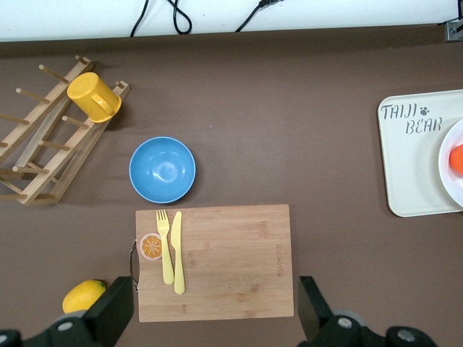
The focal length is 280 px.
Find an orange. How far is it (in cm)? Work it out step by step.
Location: (150, 243)
Edges: (150, 233), (150, 259)
Size in pixels = 259 - 233 = 26 px
Real size ≈ 5.6 cm
Distance from the camera = focal length * real size / size in pixels = 280 * 5.6 / 26 = 60.3 cm
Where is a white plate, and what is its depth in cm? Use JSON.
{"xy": [452, 181], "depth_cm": 61.1}
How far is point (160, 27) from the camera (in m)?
0.628
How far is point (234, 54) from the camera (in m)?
0.629
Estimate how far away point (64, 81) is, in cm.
57.6
